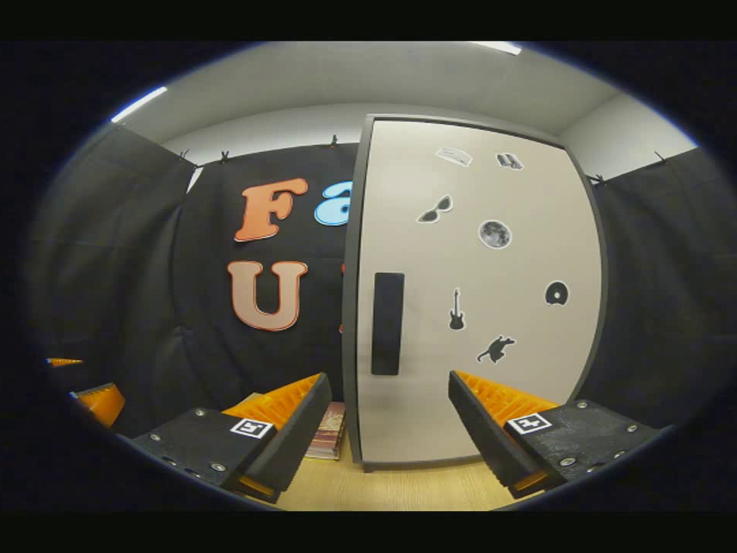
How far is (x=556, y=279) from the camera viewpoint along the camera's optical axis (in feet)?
0.835

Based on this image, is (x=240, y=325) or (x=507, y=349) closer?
(x=507, y=349)

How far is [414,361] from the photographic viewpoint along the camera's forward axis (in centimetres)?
27.3

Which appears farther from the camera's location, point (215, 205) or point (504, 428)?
point (215, 205)

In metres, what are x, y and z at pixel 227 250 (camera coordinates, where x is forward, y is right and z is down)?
(0.736, -0.525, -0.123)

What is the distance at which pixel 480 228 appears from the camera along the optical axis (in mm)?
267

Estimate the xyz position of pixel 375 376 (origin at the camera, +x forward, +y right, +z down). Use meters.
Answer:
(0.277, 0.007, 0.147)

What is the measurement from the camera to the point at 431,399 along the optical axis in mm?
272

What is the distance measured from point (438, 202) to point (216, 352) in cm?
94.5

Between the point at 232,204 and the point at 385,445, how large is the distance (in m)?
0.962

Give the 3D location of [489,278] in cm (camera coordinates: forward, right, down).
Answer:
(26.6, 15.2, 0.0)

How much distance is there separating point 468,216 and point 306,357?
0.717 metres

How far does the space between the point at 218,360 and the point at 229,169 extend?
90.0 centimetres

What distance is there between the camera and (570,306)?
0.250 m

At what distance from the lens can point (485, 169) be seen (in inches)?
10.39

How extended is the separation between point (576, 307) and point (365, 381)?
35.6cm

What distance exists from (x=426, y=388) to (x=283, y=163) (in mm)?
948

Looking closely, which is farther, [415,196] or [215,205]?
[215,205]

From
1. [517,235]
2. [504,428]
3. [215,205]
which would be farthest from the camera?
[215,205]

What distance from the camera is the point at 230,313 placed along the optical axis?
746mm

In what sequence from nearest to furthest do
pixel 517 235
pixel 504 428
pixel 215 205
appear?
pixel 504 428 < pixel 517 235 < pixel 215 205

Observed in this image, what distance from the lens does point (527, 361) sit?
25.9 cm

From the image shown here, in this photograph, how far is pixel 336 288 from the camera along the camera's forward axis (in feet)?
2.425
